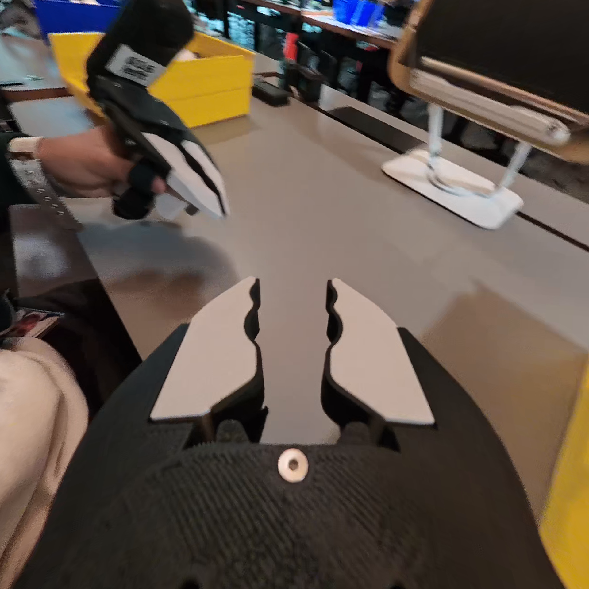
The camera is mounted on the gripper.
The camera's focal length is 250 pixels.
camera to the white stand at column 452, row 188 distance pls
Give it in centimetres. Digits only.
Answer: 44.2
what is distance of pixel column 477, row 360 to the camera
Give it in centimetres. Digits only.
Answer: 25.1
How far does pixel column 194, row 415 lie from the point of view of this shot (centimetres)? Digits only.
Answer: 6.3
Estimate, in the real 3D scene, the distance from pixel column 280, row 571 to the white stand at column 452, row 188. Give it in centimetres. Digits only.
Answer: 54.6
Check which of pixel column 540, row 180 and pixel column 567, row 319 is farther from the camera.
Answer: pixel column 540, row 180
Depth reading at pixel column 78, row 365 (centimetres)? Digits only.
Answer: 27.6
